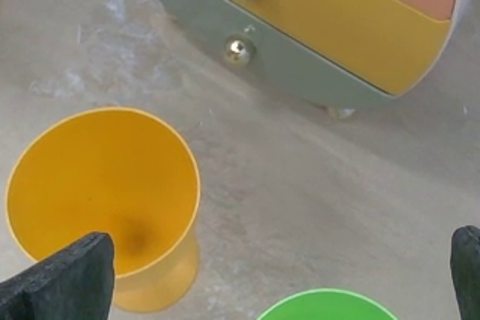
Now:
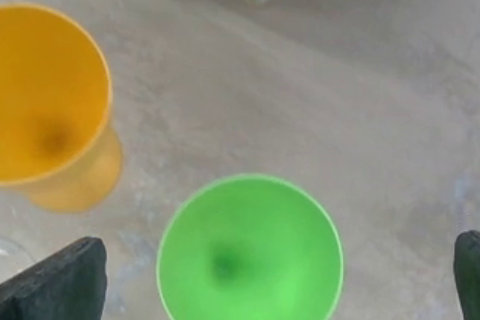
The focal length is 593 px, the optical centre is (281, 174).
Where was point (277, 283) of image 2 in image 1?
out of view
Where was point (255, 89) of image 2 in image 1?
[335, 200]
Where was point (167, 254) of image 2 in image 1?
out of view
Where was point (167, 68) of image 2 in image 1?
[250, 175]
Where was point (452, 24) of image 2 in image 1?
out of view
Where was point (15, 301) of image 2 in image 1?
on the gripper
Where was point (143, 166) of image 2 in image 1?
[219, 270]
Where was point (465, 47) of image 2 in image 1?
out of view
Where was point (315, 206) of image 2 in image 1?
out of view
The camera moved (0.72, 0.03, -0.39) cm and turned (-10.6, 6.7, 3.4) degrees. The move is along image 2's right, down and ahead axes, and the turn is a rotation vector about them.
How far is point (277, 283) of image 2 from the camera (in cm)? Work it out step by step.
Same point in image 1: out of view, so can't triangulate
Depth by eye ≈ 33.3 cm
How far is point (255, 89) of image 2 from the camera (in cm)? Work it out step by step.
Same point in image 1: (335, 200)
Lens distortion: small
With the camera's turn undone = (335, 200) rotated by (10.6, -6.7, -3.4) degrees = (264, 89)
Disparity in x = 264 − 255 = 9 px, too small to triangulate
Depth by eye ≈ 45.0 cm
